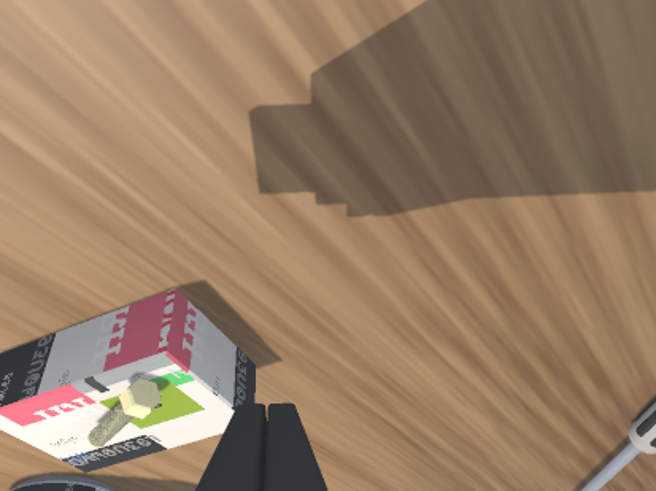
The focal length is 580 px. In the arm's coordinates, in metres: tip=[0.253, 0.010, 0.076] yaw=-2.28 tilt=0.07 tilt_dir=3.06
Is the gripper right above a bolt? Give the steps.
Bolt: at (131, 405)
Going straight down, the gripper lands at: (269, 223)
Gap right in the picture ≈ -0.040 m
Gap up in the picture ≈ -0.035 m
Picture right, in the arm's axes = (cos(yaw), sin(yaw)) = (cos(-2.28), sin(-2.28)) = (-0.651, -0.759)
Picture up, in the arm's axes = (-sin(yaw), cos(yaw)) = (0.759, -0.651)
Move = gap right · picture right + gap up · picture up = -0.040 · (-0.651, -0.759) + (-0.035) · (0.759, -0.651) = (-0.001, 0.053) m
Target = tip + move = (0.253, 0.010) + (-0.001, 0.053) = (0.252, 0.063) m
Distance to move = √((-0.001)² + 0.053²) = 0.053 m
Lined up (within 0.02 m)? 0.053 ≥ 0.02, so no
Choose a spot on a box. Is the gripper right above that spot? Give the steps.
Box: at (105, 361)
Going straight down, the gripper lands at: (269, 223)
Gap right in the picture ≈ -0.048 m
Gap up in the picture ≈ -0.033 m
Picture right, in the arm's axes = (cos(yaw), sin(yaw)) = (cos(-2.28), sin(-2.28)) = (-0.651, -0.759)
Picture up, in the arm's axes = (-sin(yaw), cos(yaw)) = (0.759, -0.651)
Move = gap right · picture right + gap up · picture up = -0.048 · (-0.651, -0.759) + (-0.033) · (0.759, -0.651) = (0.006, 0.058) m
Target = tip + move = (0.253, 0.010) + (0.006, 0.058) = (0.259, 0.068) m
Distance to move = √(0.006² + 0.058²) = 0.058 m
Lined up (within 0.02 m)? 0.058 ≥ 0.02, so no
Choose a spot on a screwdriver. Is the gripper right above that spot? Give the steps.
Screwdriver: at (653, 429)
Going straight down, the gripper lands at: (269, 223)
Gap right in the picture ≈ 0.153 m
Gap up in the picture ≈ -0.115 m
Picture right, in the arm's axes = (cos(yaw), sin(yaw)) = (cos(-2.28), sin(-2.28)) = (-0.651, -0.759)
Picture up, in the arm's axes = (-sin(yaw), cos(yaw)) = (0.759, -0.651)
Move = gap right · picture right + gap up · picture up = 0.153 · (-0.651, -0.759) + (-0.115) · (0.759, -0.651) = (-0.187, -0.041) m
Target = tip + move = (0.253, 0.010) + (-0.187, -0.041) = (0.066, -0.031) m
Distance to move = √((-0.187)² + (-0.041)²) = 0.191 m
Lined up (within 0.02 m)? 0.191 ≥ 0.02, so no
